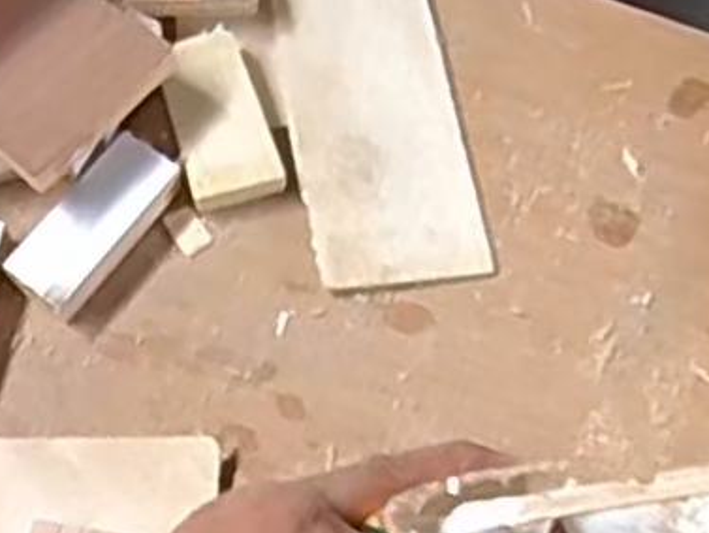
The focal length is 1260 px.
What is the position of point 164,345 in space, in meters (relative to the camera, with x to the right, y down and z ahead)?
(-0.077, 0.031, 0.500)

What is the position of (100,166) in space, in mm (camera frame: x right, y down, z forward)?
(-106, -41, 513)

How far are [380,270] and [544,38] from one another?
0.139m

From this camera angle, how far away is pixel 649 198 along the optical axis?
0.538m

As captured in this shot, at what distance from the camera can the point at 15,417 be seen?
482 millimetres

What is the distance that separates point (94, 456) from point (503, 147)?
214mm

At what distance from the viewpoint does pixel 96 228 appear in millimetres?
503

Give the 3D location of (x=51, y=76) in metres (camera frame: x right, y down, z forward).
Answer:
(-0.123, -0.077, 0.496)

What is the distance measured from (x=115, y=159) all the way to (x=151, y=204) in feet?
0.080

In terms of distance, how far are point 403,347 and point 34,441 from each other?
148mm

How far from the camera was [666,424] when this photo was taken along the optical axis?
1.628ft

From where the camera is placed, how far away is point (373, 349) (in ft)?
1.655

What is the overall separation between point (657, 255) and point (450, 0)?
0.481ft

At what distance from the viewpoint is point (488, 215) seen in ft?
1.740

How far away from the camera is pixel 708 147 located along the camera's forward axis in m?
0.549

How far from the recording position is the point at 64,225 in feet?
1.648

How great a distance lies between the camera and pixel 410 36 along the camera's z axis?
0.563 metres
